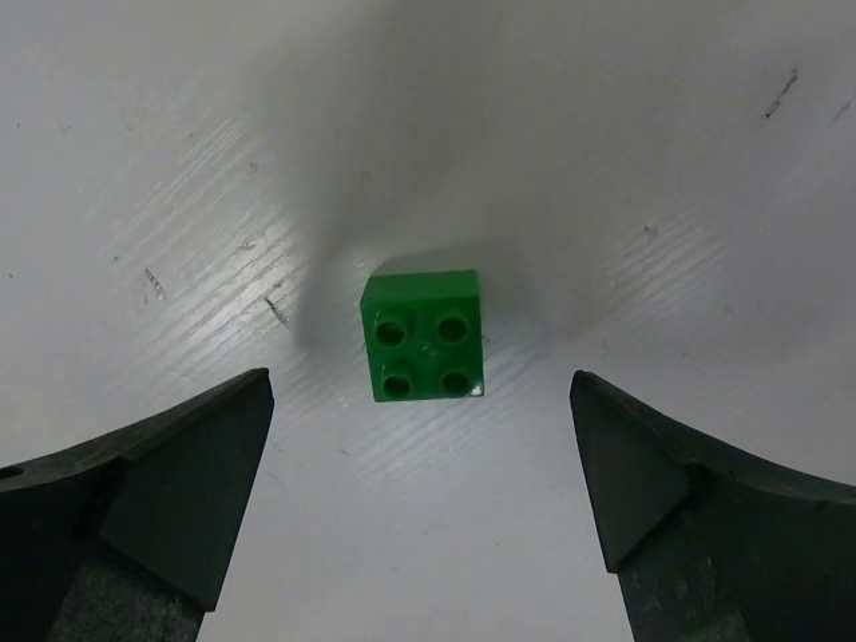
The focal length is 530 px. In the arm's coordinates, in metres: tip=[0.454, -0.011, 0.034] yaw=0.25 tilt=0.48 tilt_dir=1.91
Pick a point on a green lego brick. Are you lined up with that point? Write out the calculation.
Green lego brick: at (420, 317)
Where the gripper would land: (419, 384)
Error right in the image ≈ 0.002 m
Error up in the image ≈ 0.022 m
Image right, in the arm's axes = (cos(yaw), sin(yaw)) = (cos(0.25), sin(0.25)) = (0.969, 0.247)
Image up, in the arm's axes = (-sin(yaw), cos(yaw)) = (-0.247, 0.969)
Move = error right × image right + error up × image up = 0.002 × (0.969, 0.247) + 0.022 × (-0.247, 0.969) = (-0.003, 0.022) m
Target = tip + move = (0.454, -0.011) + (-0.003, 0.022) = (0.451, 0.011) m
Distance to move = √((-0.003)² + 0.022²) = 0.022 m
Lined up (within 0.02 m)? 0.022 ≥ 0.02, so no
